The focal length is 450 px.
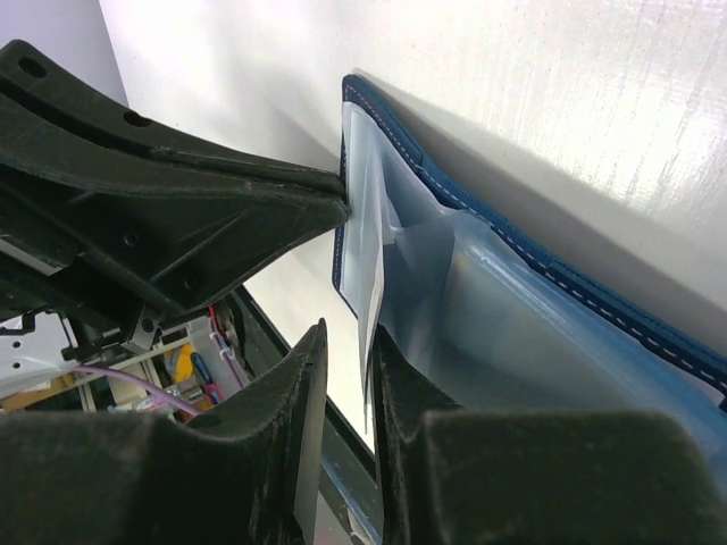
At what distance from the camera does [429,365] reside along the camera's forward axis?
153 mm

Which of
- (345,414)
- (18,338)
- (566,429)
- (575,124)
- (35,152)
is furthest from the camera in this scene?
(18,338)

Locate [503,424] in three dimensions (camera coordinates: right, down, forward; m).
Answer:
(0.010, 0.011, 0.034)

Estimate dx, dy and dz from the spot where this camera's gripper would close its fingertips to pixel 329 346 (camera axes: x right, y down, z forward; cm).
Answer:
(-1.5, 2.2, 11.2)

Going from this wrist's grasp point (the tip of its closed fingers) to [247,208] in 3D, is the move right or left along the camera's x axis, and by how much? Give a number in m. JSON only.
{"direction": "left", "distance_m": 0.037}

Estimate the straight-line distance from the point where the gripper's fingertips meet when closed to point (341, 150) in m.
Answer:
0.074

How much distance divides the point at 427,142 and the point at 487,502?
4.61 inches

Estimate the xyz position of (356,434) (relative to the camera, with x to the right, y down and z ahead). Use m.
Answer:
(-0.007, 0.102, 0.284)

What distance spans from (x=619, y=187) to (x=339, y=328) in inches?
6.70

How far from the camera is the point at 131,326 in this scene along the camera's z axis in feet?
0.572

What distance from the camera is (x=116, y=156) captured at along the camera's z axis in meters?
0.140

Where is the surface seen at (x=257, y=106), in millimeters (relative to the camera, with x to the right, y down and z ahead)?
(-57, -87, 230)

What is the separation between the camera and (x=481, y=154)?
118 mm

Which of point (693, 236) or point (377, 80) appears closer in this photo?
point (693, 236)

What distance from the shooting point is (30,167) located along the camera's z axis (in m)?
0.123

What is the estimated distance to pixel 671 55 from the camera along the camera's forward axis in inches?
2.97

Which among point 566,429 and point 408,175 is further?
point 408,175

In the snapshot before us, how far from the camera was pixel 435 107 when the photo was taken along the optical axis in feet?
0.412

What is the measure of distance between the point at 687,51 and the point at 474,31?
0.158 ft

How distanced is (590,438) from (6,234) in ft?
0.531

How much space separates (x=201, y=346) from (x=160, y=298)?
25.35 inches

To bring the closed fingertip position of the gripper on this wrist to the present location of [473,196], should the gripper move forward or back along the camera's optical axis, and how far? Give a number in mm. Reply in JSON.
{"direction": "back", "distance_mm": 29}

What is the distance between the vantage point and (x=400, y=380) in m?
0.094

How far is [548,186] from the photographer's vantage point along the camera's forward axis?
0.104m

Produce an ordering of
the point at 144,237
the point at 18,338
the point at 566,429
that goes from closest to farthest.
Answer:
the point at 566,429, the point at 144,237, the point at 18,338

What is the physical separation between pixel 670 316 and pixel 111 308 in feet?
0.596

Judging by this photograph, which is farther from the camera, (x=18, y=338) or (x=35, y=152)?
(x=18, y=338)
